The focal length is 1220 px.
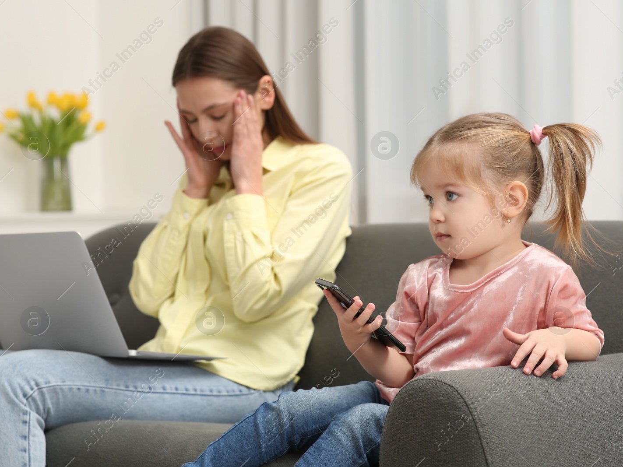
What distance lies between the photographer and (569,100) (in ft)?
9.82

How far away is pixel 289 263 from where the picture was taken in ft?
7.93

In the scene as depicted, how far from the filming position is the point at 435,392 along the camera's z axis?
1299 mm

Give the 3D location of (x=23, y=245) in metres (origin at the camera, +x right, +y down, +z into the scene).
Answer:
(-0.51, 0.02, 2.16)

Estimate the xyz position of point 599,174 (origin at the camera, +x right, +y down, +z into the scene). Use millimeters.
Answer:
(648, -132, 2757)

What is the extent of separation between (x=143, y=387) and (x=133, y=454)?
1.42ft

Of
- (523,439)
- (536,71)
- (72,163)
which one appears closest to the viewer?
(523,439)

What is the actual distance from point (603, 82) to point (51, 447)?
1498 mm

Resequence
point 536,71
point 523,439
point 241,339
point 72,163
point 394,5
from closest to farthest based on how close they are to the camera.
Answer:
point 523,439
point 241,339
point 536,71
point 394,5
point 72,163

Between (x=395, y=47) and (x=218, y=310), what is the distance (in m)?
1.47

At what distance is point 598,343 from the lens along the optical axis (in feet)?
5.30

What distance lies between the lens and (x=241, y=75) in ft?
8.95

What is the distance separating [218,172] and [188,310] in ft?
1.57

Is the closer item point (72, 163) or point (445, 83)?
point (445, 83)

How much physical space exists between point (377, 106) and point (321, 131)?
0.41 m

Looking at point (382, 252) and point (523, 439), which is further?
point (382, 252)

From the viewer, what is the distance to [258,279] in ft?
7.83

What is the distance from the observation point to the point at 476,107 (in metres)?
3.34

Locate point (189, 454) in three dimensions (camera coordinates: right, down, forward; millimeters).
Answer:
(-182, 330, 1823)

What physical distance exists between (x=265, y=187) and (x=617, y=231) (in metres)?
0.85

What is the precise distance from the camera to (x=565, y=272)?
1.71m

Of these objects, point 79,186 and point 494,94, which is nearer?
point 494,94

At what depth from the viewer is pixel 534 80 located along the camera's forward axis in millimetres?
3091
